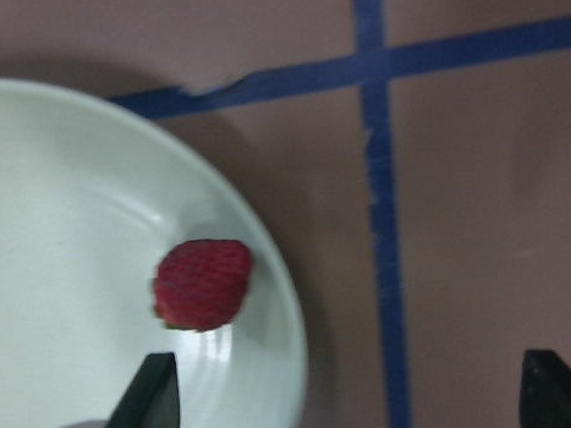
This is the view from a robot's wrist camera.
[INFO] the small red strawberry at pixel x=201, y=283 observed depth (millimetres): 181
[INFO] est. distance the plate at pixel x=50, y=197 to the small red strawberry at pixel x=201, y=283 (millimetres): 64
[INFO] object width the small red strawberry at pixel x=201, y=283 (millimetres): 30
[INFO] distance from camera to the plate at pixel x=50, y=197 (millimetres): 198
